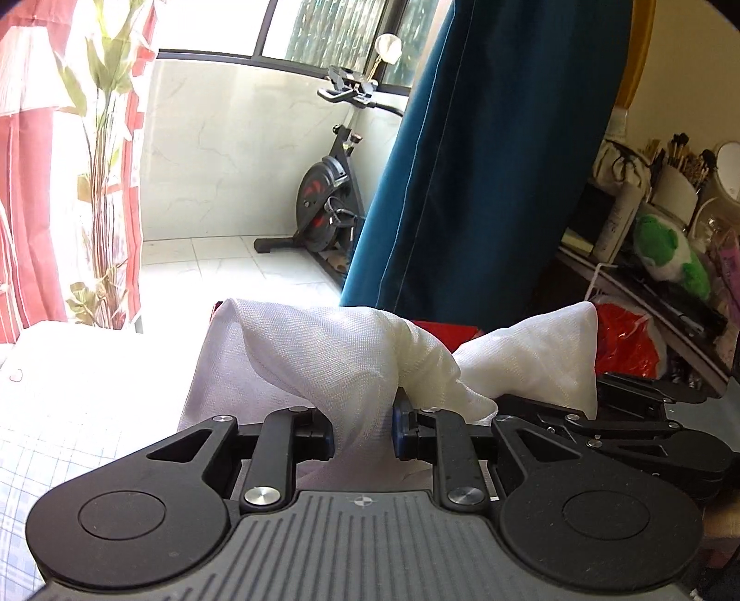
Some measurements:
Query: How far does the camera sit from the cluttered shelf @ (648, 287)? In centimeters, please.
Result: 46 centimeters.
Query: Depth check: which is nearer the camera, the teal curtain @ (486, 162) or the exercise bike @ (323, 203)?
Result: The teal curtain.
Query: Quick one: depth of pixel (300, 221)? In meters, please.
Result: 1.82 meters.
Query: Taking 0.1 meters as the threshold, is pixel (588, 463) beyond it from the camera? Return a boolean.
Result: False
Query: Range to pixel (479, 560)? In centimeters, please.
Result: 4 centimeters.
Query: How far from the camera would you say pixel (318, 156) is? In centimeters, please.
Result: 188 centimeters.
